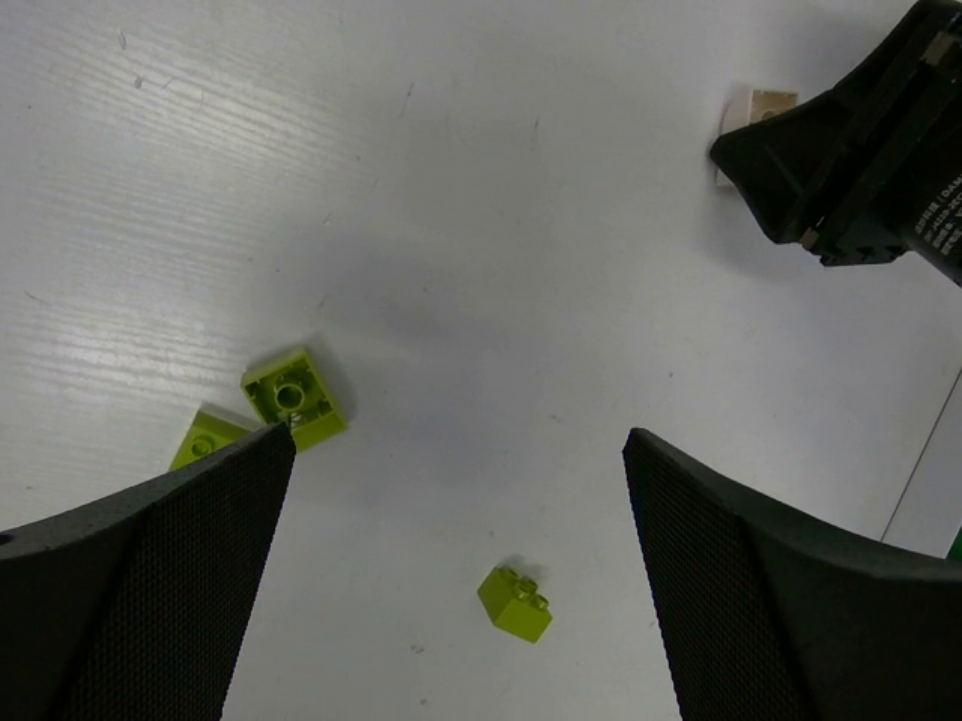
To slide the yellow-green lego at <513, 601> horizontally in the image until it touches the small dark green lego at <208, 434>, which way does the yellow-green lego at <513, 601> move, right or left?
Answer: left
Would pulling the small dark green lego at <208, 434> toward the yellow-green lego at <513, 601> mean dragging it to the left in the image?
Answer: no
Suppose the photo is turned upside down. Does the yellow-green lego at <513, 601> end up nearer the top than the small dark green lego at <208, 434>?
Answer: yes
